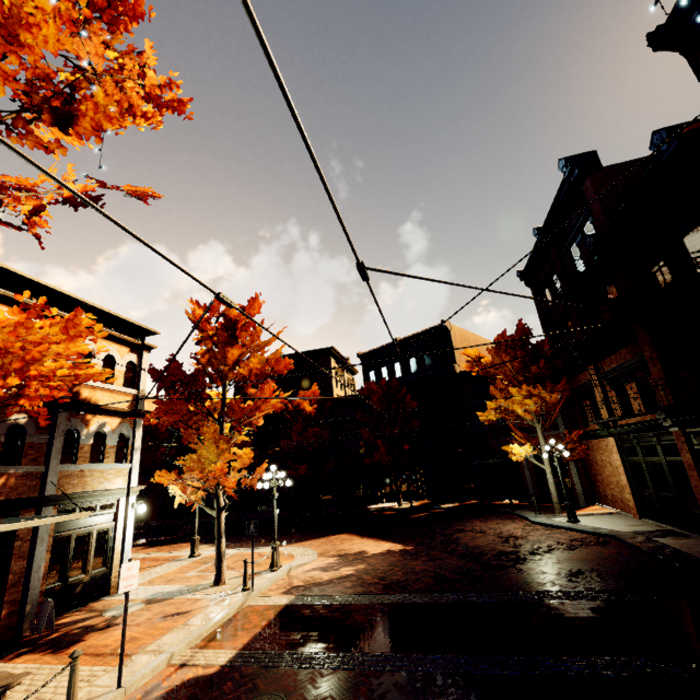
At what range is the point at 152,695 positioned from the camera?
6.24m

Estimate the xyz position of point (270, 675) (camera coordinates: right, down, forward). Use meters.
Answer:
(-1.47, 6.03, 6.49)

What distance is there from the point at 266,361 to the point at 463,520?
14.8 metres

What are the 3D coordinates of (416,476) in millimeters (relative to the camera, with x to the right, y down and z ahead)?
(5701, 10885, 30156)

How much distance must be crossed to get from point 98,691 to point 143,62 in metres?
11.9

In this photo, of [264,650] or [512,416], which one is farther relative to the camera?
[512,416]

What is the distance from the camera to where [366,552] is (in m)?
14.7

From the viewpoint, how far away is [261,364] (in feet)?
46.8

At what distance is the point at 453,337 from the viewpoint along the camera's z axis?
30000mm

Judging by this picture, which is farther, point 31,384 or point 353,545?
point 353,545

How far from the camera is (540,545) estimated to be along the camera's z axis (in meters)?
13.3

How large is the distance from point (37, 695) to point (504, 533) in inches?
629

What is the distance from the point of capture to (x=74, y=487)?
36.7 feet

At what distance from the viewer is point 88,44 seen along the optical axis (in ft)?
23.5

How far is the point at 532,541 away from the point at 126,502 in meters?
15.6

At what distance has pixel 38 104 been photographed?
21.0 feet

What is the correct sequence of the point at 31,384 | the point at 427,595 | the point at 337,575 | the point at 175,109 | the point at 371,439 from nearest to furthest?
the point at 31,384
the point at 175,109
the point at 427,595
the point at 337,575
the point at 371,439

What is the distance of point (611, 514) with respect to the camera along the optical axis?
661 inches

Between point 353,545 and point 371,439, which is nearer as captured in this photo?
point 353,545

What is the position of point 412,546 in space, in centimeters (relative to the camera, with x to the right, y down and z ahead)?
(271, 847, 1510)

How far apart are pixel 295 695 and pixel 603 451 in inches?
729

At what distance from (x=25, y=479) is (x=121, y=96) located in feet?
34.1

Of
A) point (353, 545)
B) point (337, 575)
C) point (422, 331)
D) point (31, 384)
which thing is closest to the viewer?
point (31, 384)
